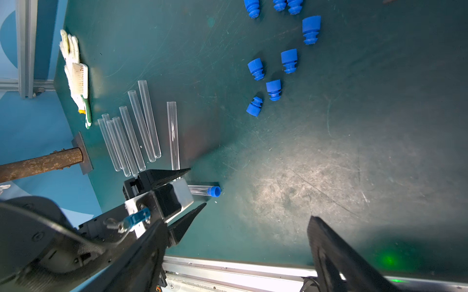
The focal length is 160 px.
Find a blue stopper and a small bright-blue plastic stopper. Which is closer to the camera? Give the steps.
Blue stopper: at (311, 22), depth: about 15.1 cm
Small bright-blue plastic stopper: at (273, 85), depth: about 18.2 cm
Compare the depths: 15.1 < 18.2
Closer: blue stopper
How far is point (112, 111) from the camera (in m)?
0.43
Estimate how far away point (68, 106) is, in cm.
64.7
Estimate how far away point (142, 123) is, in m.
0.36
